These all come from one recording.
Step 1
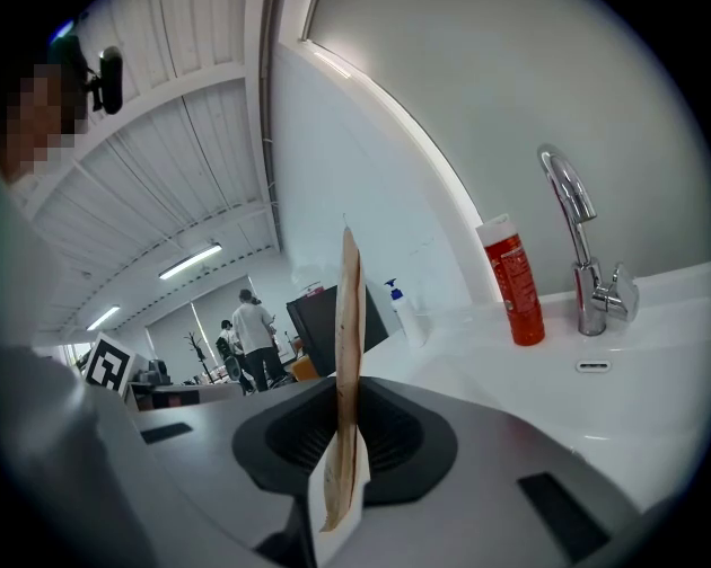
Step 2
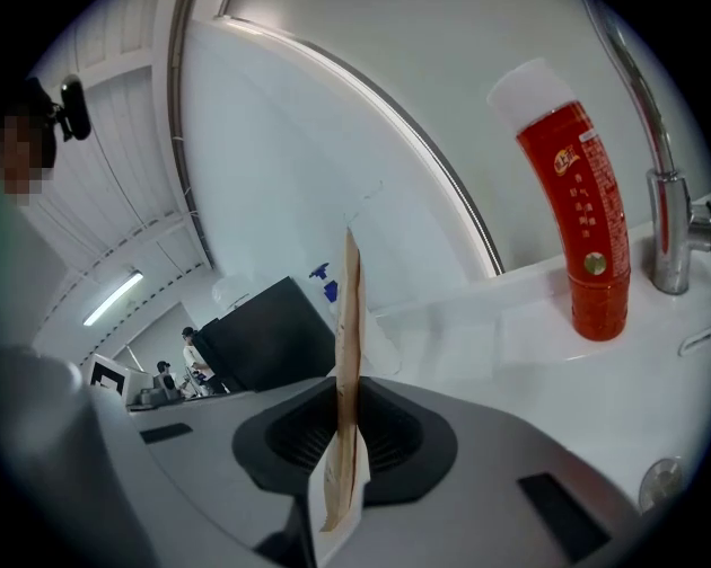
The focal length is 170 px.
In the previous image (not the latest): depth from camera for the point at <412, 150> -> 41.4 cm
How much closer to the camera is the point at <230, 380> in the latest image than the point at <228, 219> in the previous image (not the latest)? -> 165.0 cm
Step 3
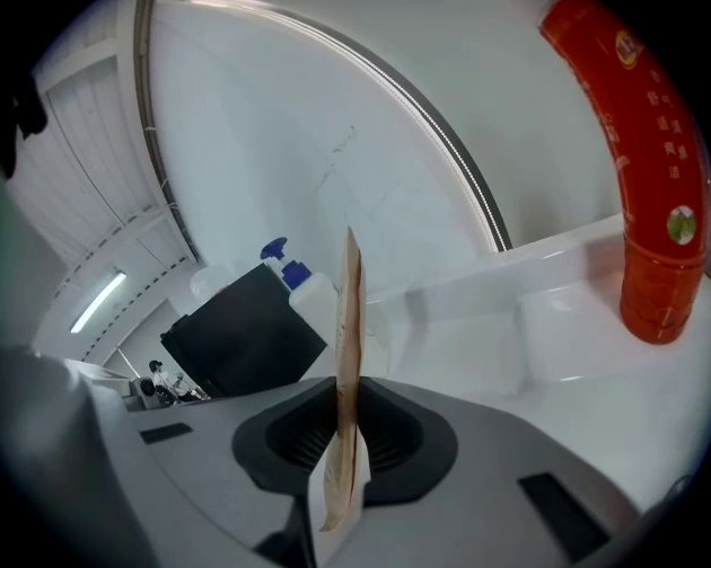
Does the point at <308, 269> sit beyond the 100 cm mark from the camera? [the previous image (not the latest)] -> Nope
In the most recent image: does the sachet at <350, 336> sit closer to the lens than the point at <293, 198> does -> Yep
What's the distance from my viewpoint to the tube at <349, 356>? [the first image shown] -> 9.3 cm
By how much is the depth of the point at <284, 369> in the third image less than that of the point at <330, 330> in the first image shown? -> 28.7 cm
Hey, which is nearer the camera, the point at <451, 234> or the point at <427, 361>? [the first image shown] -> The point at <427, 361>
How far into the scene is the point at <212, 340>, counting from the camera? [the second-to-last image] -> 41.6 cm
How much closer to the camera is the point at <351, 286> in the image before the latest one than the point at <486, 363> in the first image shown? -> 13.4 cm
